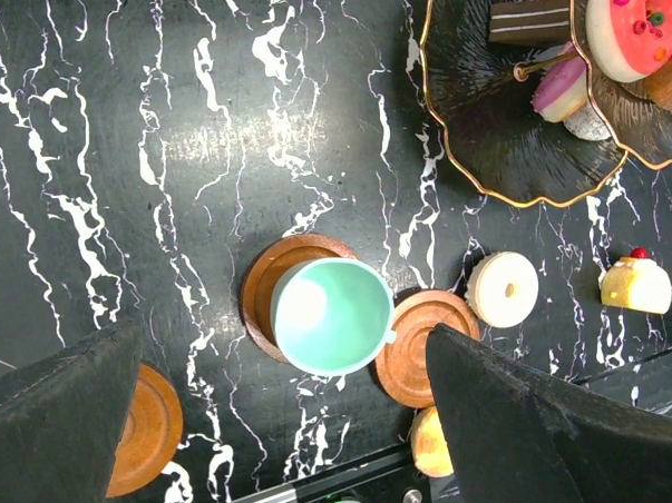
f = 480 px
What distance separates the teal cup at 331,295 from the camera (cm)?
39.5
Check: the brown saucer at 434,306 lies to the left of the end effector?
No.
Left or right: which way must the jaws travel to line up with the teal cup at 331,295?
right
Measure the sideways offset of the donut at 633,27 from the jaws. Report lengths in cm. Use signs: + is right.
20.3
